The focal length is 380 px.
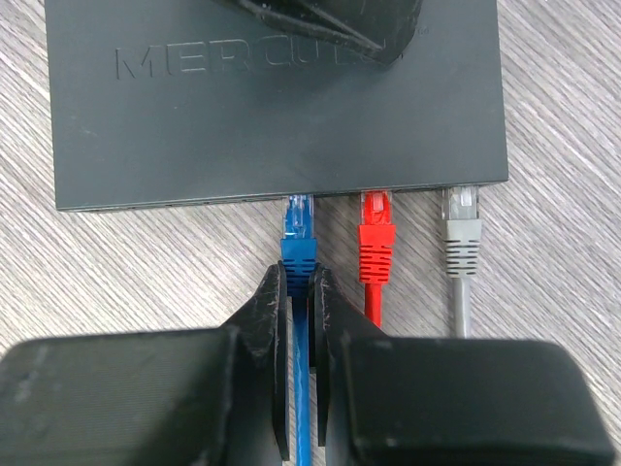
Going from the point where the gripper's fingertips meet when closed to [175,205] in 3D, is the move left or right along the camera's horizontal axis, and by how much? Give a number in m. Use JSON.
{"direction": "left", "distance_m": 0.047}

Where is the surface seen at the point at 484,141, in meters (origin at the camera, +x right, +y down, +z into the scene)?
(0.059, -0.031, 0.130)

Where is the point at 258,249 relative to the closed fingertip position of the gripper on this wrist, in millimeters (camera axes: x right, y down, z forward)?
(-19, -11, 6)

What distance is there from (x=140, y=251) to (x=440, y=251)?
123mm

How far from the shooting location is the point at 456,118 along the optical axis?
0.130 meters

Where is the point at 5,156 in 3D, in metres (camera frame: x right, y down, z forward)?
(-0.128, -0.032, 0.157)

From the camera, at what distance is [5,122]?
157mm

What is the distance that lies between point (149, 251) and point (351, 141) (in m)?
0.093

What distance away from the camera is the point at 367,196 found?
0.138 meters

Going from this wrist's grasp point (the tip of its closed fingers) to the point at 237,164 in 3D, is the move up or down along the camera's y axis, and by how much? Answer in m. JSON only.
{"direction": "up", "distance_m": 0.041}

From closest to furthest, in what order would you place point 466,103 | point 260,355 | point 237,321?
point 260,355, point 237,321, point 466,103

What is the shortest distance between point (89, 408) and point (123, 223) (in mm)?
140

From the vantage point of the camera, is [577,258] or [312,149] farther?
[577,258]

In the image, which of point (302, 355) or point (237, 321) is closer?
point (237, 321)

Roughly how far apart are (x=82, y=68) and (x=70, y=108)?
15 millimetres

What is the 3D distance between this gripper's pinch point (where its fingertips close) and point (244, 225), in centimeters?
3.3

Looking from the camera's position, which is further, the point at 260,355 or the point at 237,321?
the point at 237,321

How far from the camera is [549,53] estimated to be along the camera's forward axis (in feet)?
0.506

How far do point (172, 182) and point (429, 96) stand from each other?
0.093 metres

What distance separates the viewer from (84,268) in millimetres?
156

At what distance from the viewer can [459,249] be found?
0.141 m

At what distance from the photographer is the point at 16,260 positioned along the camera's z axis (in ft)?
0.515

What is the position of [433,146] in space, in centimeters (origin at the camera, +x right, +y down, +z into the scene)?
(4.2, -3.0, 13.0)

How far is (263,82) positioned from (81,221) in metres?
0.096

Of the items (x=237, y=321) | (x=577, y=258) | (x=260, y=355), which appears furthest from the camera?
(x=577, y=258)

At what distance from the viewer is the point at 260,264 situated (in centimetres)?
15.5

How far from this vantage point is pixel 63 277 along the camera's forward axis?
0.514 feet
